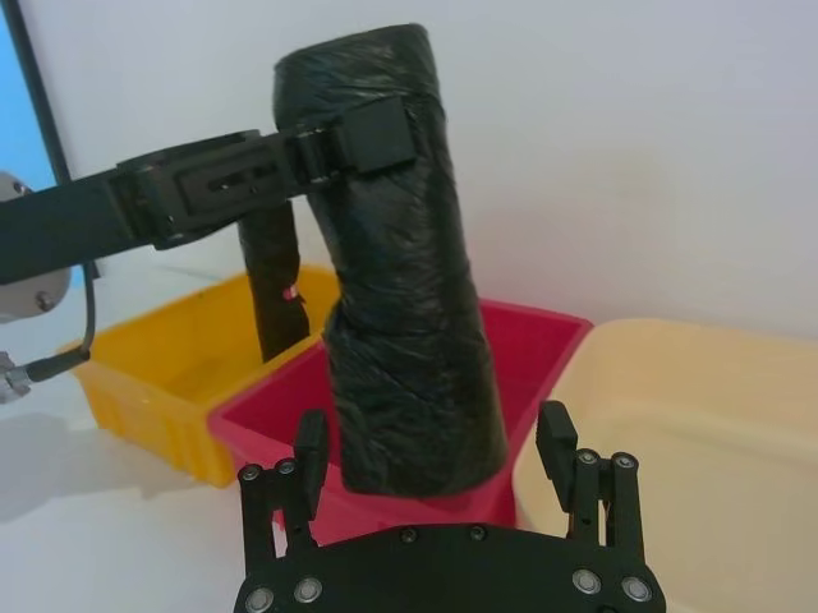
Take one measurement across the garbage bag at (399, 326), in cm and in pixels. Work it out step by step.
Physical span ≈ 15.6 cm
Edges: (345, 38), (431, 495)
Span in the image = √((431 − 345)² + (495 − 38)²) = 465 px
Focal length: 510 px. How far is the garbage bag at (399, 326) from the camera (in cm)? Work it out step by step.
Distance = focal length × physical span ÷ span in the image = 510 × 15.6 ÷ 465 = 17.1 cm
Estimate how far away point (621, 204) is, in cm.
42.6
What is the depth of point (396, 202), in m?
0.160
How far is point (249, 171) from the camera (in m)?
0.142
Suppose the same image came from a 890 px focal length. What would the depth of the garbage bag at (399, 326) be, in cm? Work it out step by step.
Distance = focal length × physical span ÷ span in the image = 890 × 15.6 ÷ 465 = 29.9 cm
